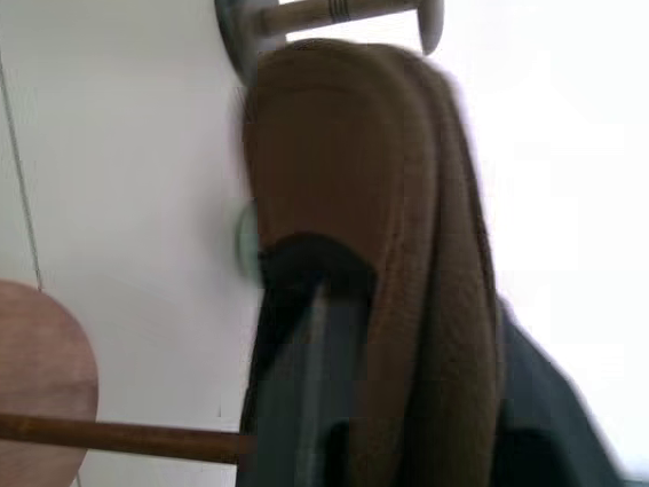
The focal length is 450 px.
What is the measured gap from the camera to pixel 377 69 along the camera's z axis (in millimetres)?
75

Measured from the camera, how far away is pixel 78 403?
0.882 feet

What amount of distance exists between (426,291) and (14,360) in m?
0.252

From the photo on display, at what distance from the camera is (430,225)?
60 millimetres

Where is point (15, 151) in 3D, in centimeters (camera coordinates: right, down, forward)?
(-17.3, -5.1, 25.1)

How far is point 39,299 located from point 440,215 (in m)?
0.260

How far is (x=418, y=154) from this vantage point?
0.210ft

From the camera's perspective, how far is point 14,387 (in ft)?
0.756

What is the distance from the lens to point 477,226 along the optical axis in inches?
2.54

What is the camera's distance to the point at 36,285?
259mm

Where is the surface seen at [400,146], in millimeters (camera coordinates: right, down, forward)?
(11, -14, 67)

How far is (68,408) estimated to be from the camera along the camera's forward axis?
26.2 centimetres

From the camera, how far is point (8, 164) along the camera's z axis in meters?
0.247

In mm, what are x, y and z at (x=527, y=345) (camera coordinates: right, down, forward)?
(30, 15, 66)
